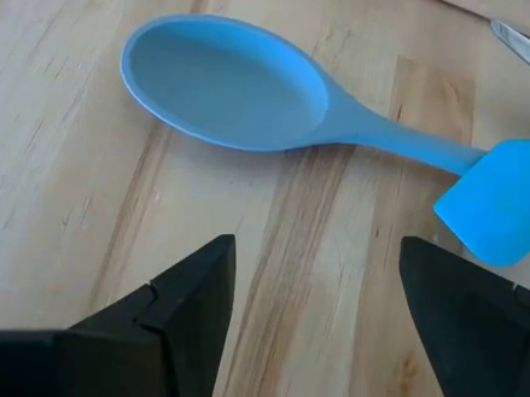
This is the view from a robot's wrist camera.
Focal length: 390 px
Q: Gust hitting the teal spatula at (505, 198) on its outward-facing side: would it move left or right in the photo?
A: Left
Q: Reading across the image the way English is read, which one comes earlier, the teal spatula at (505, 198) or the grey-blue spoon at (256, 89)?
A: The grey-blue spoon
